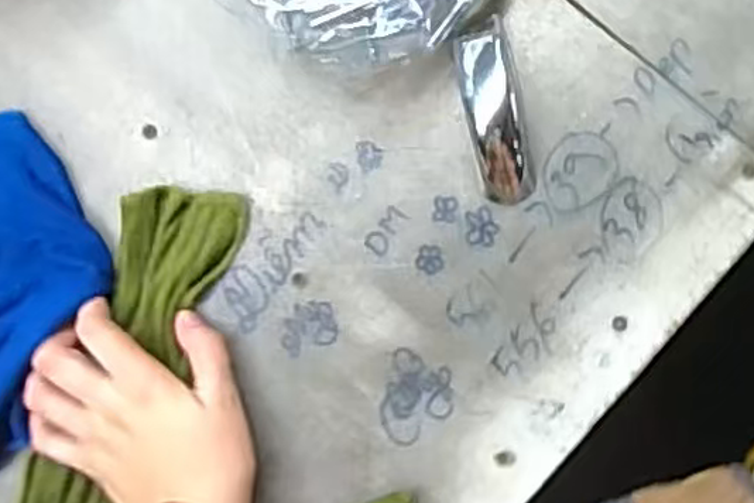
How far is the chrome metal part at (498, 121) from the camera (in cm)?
52.2
